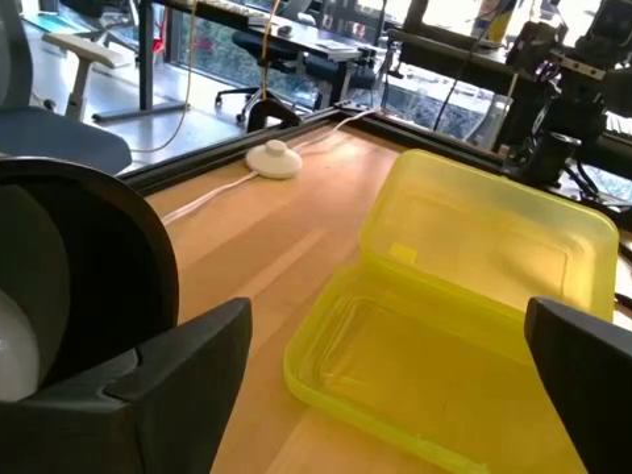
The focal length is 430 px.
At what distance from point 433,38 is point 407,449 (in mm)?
1065

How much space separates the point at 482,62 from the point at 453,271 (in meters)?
0.781

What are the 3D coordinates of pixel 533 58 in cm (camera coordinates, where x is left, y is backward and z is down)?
(-26.9, -51.2, -22.0)

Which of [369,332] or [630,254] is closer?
[369,332]

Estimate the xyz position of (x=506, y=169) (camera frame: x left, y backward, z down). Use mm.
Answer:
(-319, -699, -114)

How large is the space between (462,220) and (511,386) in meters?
0.177

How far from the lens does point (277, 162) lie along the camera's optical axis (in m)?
0.524

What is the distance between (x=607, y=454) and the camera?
0.242 ft

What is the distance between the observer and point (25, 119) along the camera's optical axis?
4.726ft

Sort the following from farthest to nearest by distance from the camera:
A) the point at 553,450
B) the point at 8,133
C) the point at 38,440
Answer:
the point at 8,133 → the point at 553,450 → the point at 38,440

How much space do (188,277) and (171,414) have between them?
273 mm

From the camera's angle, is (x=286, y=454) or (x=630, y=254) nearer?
(x=286, y=454)

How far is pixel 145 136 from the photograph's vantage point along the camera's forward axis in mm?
2893

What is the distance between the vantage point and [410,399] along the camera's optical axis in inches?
10.90

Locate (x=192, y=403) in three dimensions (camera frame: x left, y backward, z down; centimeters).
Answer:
(2.2, -7.8, 3.0)

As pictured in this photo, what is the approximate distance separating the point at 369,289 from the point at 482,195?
159 millimetres

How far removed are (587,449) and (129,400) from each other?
0.083 m

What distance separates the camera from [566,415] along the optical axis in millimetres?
86

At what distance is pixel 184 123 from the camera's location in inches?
127.06

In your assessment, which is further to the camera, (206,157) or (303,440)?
(206,157)

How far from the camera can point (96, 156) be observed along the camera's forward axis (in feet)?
4.312

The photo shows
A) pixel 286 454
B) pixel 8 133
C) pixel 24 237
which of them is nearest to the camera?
pixel 24 237

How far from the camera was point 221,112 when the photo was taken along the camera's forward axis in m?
3.578
